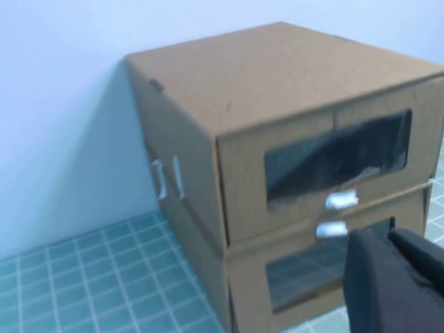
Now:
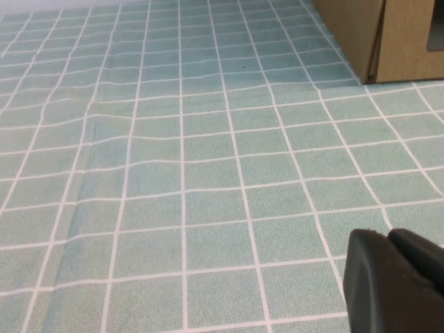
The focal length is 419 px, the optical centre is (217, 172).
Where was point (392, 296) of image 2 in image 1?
on the gripper
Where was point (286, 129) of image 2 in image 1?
out of view
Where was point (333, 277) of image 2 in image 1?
out of view
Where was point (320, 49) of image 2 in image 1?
[189, 301]
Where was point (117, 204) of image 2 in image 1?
out of view
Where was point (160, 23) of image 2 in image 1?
[32, 290]
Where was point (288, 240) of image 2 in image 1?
out of view
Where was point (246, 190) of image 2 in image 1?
out of view
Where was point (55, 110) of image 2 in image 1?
out of view
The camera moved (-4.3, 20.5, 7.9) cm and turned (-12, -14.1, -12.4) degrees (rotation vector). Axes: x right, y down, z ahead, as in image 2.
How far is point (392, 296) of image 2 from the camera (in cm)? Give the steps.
Match in image 1: it moves with the camera, so can't triangulate
Depth ≈ 8.2 cm
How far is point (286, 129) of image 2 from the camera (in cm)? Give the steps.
Match in image 1: out of view, so can't triangulate
Depth ≈ 38.9 cm
